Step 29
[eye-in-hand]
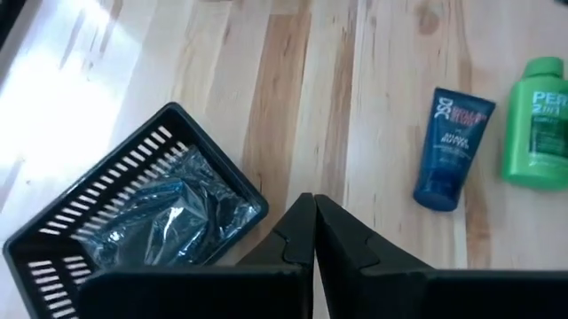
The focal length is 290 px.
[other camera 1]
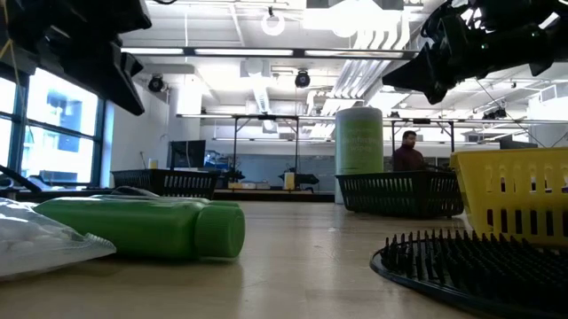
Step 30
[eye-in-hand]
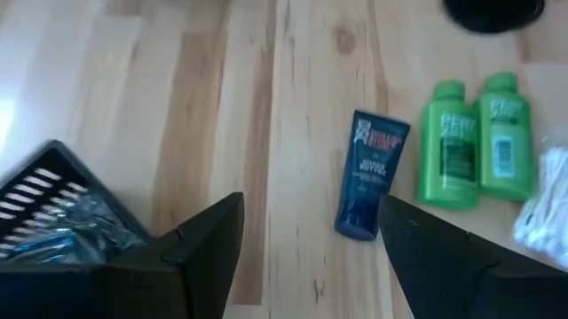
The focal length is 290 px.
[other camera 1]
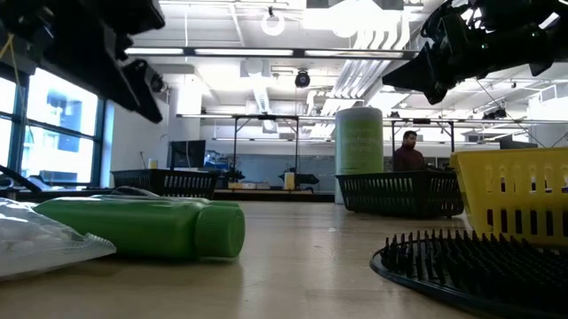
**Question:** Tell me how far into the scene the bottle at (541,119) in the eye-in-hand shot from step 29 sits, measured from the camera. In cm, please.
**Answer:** 19.9 centimetres

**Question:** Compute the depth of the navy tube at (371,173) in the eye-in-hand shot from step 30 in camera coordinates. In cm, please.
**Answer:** 20.1 centimetres

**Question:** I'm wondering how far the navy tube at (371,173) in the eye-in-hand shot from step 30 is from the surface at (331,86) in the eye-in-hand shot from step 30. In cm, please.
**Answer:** 9.1 centimetres

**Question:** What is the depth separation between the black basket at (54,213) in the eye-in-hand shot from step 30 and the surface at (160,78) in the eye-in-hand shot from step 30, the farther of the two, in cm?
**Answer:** 6.4 centimetres

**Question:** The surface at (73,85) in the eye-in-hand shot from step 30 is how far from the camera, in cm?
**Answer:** 25.3 centimetres

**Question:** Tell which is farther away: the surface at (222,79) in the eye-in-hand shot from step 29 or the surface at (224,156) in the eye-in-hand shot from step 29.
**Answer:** the surface at (222,79) in the eye-in-hand shot from step 29

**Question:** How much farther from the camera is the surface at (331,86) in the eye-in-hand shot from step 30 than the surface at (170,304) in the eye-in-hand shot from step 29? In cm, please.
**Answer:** 21.6 centimetres

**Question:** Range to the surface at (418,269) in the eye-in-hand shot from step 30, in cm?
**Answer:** 7.8 centimetres

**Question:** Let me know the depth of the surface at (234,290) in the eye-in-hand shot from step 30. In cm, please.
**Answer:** 19.7 centimetres

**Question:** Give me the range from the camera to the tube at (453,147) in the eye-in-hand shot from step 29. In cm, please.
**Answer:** 20.4 centimetres

